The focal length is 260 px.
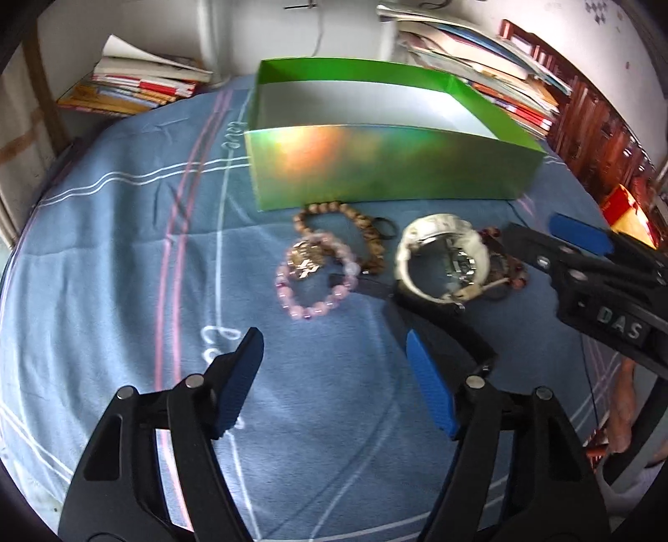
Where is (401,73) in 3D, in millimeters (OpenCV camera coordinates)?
(91, -261, 269)

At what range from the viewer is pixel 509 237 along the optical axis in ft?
0.40

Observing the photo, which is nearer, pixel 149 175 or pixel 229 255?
pixel 229 255

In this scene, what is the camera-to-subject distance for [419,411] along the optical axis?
126mm

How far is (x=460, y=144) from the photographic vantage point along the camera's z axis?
160 mm

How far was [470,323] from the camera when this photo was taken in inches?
6.16

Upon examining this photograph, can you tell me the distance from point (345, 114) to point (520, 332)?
1.003ft

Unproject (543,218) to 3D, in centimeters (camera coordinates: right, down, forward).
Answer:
(24.6, -5.5, 22.3)

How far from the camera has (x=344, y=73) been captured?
0.26 m

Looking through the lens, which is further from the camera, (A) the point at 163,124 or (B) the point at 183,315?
(A) the point at 163,124

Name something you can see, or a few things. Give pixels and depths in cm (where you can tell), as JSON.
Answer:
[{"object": "white watch", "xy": [443, 259], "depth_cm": 18.4}, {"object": "brown wooden bead bracelet", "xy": [368, 234]}, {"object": "red bead bracelet", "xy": [509, 267]}, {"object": "green open box", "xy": [376, 171], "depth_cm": 17.6}, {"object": "pink bead bracelet", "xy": [317, 284]}]

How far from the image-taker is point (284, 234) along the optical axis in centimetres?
18.4

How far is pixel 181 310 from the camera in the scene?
145mm

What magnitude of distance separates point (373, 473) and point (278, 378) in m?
0.08

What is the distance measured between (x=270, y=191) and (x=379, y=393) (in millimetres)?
150

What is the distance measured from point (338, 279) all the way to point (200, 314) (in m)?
0.09

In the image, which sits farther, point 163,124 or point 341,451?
point 163,124

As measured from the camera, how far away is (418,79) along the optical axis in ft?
0.91
